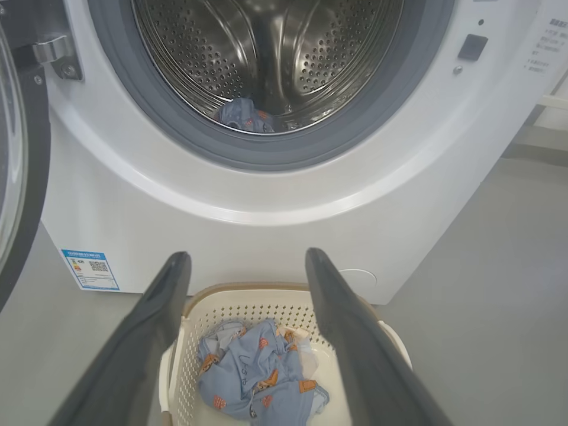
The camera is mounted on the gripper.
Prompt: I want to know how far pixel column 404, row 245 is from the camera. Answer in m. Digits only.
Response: 0.450

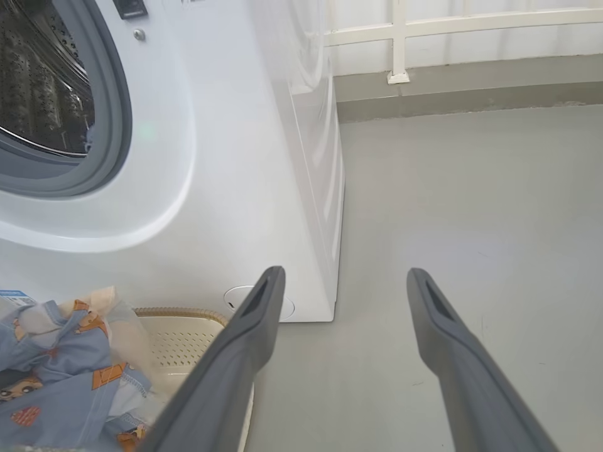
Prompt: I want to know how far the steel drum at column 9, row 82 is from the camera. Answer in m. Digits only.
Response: 0.509

